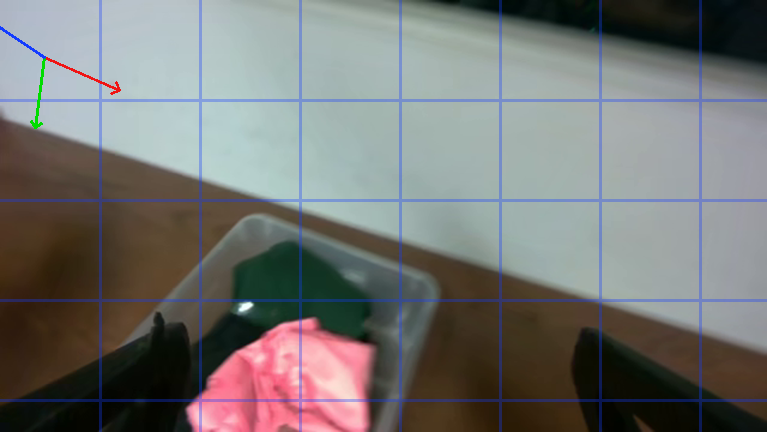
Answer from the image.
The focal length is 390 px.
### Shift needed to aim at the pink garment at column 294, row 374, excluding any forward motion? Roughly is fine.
Left 0.09 meters / down 0.24 meters

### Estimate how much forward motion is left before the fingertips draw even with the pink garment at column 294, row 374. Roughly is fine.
About 0.22 meters

